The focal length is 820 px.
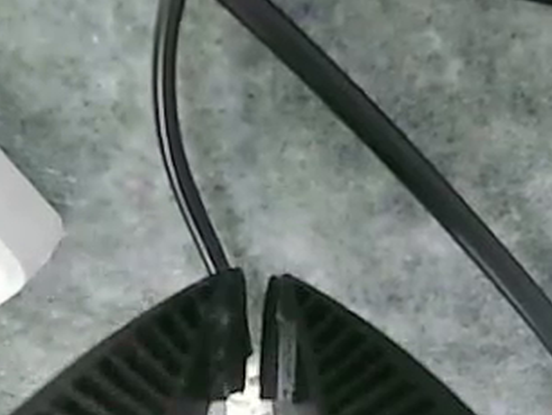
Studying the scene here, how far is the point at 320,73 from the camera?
0.119 metres

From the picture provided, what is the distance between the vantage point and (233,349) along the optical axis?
118 mm

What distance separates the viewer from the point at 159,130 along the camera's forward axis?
12.8 centimetres

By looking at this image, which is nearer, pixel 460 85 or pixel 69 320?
pixel 460 85

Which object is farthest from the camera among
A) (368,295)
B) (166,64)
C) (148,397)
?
(368,295)

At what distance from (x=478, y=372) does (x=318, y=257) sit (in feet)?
0.121

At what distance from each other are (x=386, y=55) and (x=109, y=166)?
0.050 metres

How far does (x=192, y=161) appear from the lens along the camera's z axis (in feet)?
0.448

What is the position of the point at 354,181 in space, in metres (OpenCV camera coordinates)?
(0.013, -0.004, 0.136)

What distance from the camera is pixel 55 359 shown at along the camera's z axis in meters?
0.156

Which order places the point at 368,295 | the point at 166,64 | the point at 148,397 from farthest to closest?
the point at 368,295 > the point at 166,64 > the point at 148,397

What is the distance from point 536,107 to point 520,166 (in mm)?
10

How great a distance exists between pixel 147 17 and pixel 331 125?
3.4cm

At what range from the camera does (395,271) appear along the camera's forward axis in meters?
0.142

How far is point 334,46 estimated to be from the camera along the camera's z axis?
0.127 m

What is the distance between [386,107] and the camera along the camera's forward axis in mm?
130

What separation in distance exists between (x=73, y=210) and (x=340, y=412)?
0.065 metres

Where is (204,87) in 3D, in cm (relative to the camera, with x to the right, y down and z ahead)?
(-1.2, -1.9, 13.1)

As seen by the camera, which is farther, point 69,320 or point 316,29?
point 69,320

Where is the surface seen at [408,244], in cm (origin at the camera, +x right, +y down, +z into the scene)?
(2.3, 0.6, 14.0)

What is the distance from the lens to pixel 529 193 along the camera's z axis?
0.134 m
